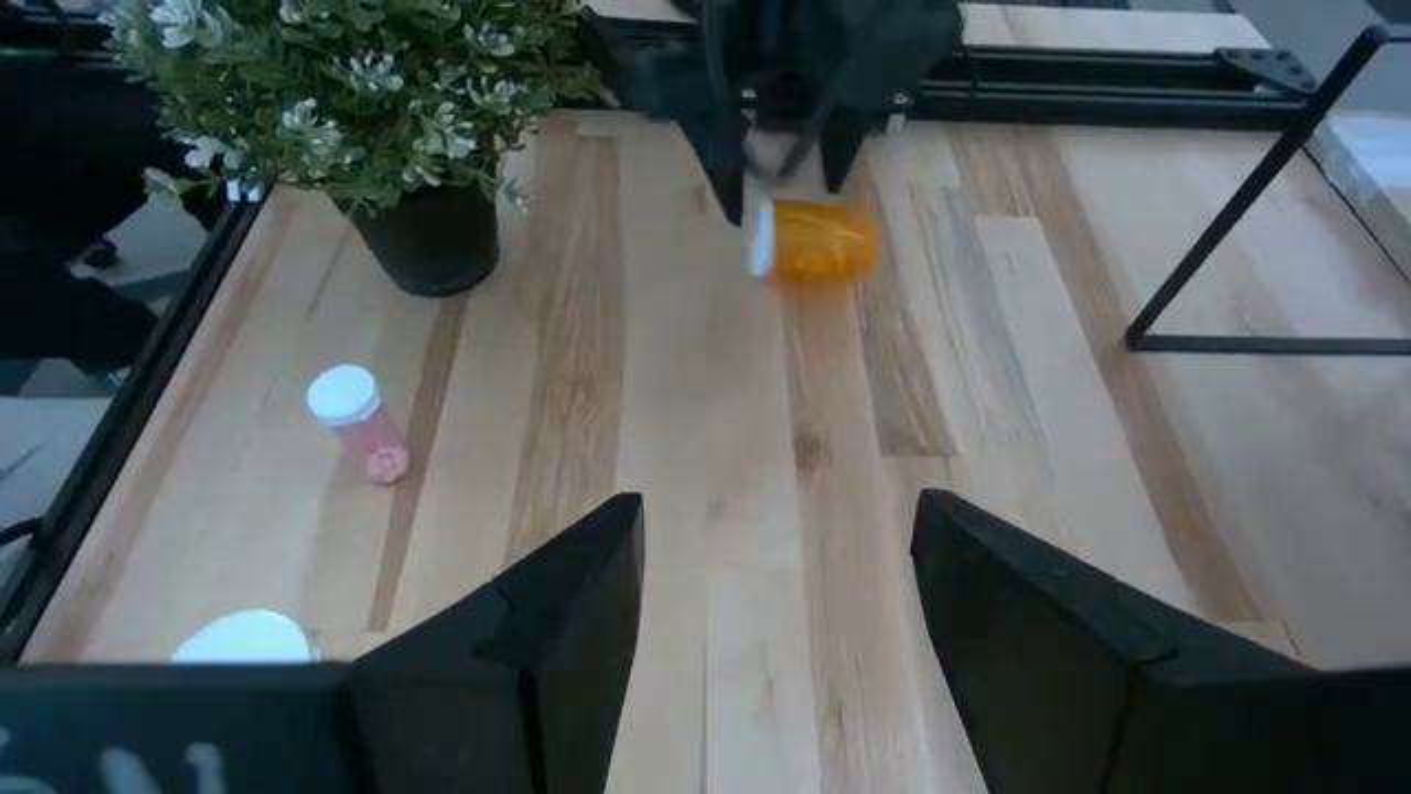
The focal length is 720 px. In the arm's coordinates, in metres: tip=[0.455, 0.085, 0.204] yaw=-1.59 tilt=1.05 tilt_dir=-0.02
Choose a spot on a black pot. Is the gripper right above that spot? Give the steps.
Black pot: at (433, 239)
Spot straight below the gripper: below the picture
Gap right in the picture ≈ -0.156 m
Gap up in the picture ≈ 0.239 m
Picture right, in the arm's axes = (cos(yaw), sin(yaw)) = (cos(-1.59), sin(-1.59)) = (-0.019, -1.000)
Picture up, in the arm's axes = (-sin(yaw), cos(yaw)) = (1.000, -0.019)
Move = gap right * picture right + gap up * picture up = -0.156 * (-0.019, -1.000) + 0.239 * (1.000, -0.019) = (0.242, 0.151) m
Target = tip + move = (0.455, 0.085) + (0.242, 0.151) = (0.697, 0.236) m
Distance to move = sqrt(0.242^2 + 0.151^2) = 0.285 m
Lined up (within 0.02 m)? 0.285 >= 0.02, so no
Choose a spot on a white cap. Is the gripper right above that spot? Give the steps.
White cap: at (345, 398)
Spot straight below the gripper: below the picture
Gap right in the picture ≈ -0.163 m
Gap up in the picture ≈ 0.130 m
Picture right, in the arm's axes = (cos(yaw), sin(yaw)) = (cos(-1.59), sin(-1.59)) = (-0.019, -1.000)
Picture up, in the arm's axes = (-sin(yaw), cos(yaw)) = (1.000, -0.019)
Move = gap right * picture right + gap up * picture up = -0.163 * (-0.019, -1.000) + 0.130 * (1.000, -0.019) = (0.133, 0.161) m
Target = tip + move = (0.455, 0.085) + (0.133, 0.161) = (0.588, 0.246) m
Distance to move = sqrt(0.133^2 + 0.161^2) = 0.209 m
Lined up (within 0.02 m)? 0.209 >= 0.02, so no
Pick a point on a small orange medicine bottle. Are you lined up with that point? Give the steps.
Small orange medicine bottle: at (816, 239)
Spot straight below the gripper: below the picture
Gap right in the picture ≈ 0.044 m
Gap up in the picture ≈ 0.266 m
Picture right, in the arm's axes = (cos(yaw), sin(yaw)) = (cos(-1.59), sin(-1.59)) = (-0.019, -1.000)
Picture up, in the arm's axes = (-sin(yaw), cos(yaw)) = (1.000, -0.019)
Move = gap right * picture right + gap up * picture up = 0.044 * (-0.019, -1.000) + 0.266 * (1.000, -0.019) = (0.265, -0.049) m
Target = tip + move = (0.455, 0.085) + (0.265, -0.049) = (0.720, 0.036) m
Distance to move = sqrt(0.265^2 + (-0.049)^2) = 0.269 m
Lined up (within 0.02 m)? 0.269 >= 0.02, so no
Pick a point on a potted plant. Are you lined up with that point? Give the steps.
Potted plant: at (364, 100)
Spot straight below the gripper: below the picture
Gap right in the picture ≈ -0.151 m
Gap up in the picture ≈ 0.213 m
Picture right, in the arm's axes = (cos(yaw), sin(yaw)) = (cos(-1.59), sin(-1.59)) = (-0.019, -1.000)
Picture up, in the arm's axes = (-sin(yaw), cos(yaw)) = (1.000, -0.019)
Move = gap right * picture right + gap up * picture up = -0.151 * (-0.019, -1.000) + 0.213 * (1.000, -0.019) = (0.216, 0.147) m
Target = tip + move = (0.455, 0.085) + (0.216, 0.147) = (0.671, 0.232) m
Distance to move = sqrt(0.216^2 + 0.147^2) = 0.261 m
Lined up (within 0.02 m)? 0.261 >= 0.02, so no
